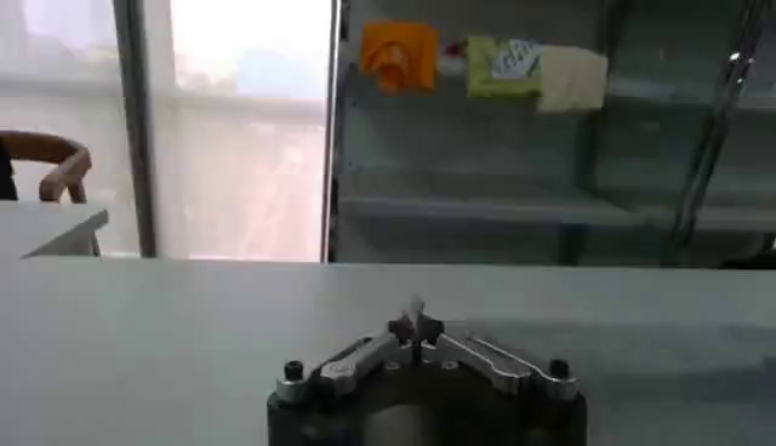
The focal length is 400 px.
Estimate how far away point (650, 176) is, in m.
1.304
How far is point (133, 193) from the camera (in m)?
1.533
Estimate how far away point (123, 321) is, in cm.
34.7
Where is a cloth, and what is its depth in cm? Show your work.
Pixel: (400, 44)
Edges: (360, 57), (435, 57)
Size in the image = 435 - 360 = 75 px
True size: about 17.8 cm
Distance from the camera = focal length * true size / size in the image = 400 * 17.8 / 75 = 94.9 cm
